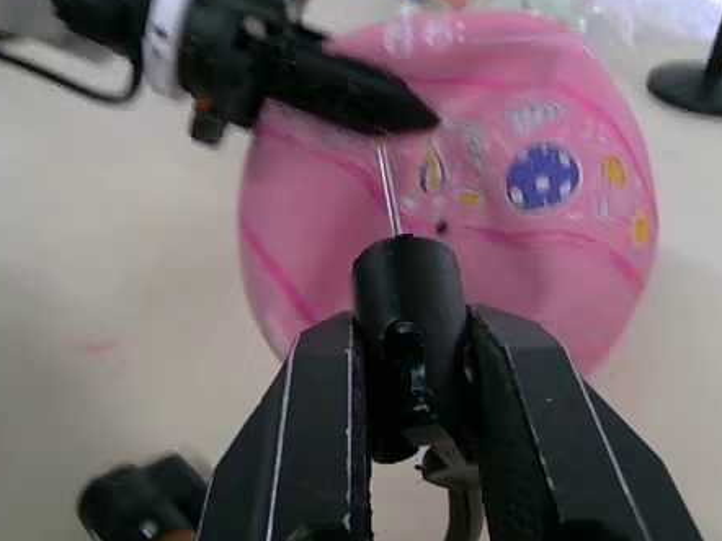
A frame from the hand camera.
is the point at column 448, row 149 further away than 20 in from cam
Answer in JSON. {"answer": false}
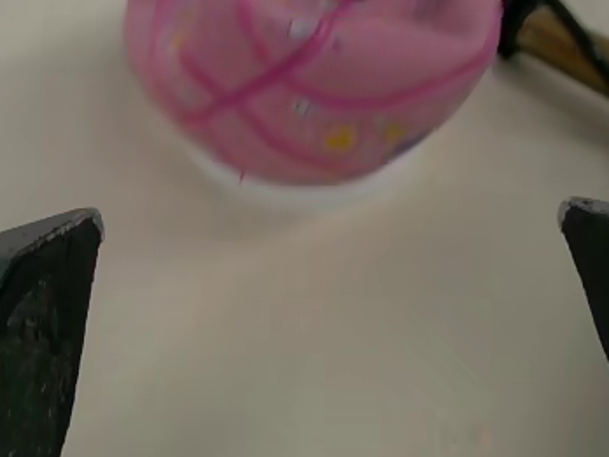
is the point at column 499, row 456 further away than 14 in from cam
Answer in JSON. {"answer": false}
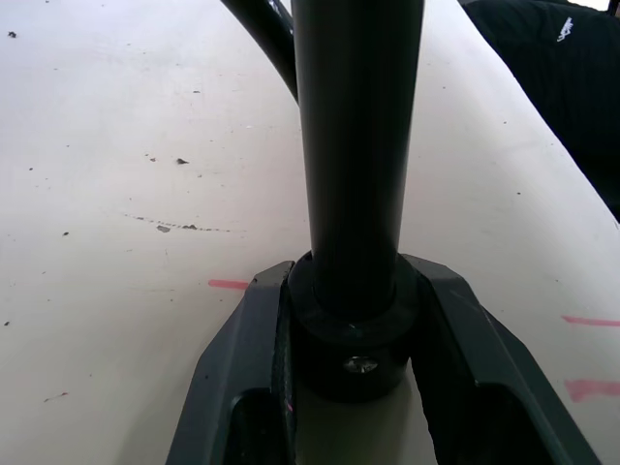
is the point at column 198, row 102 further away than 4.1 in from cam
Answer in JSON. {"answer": true}
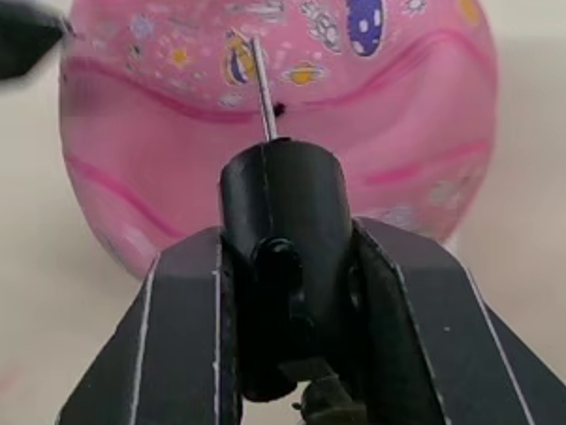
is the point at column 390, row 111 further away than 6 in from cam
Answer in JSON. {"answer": true}
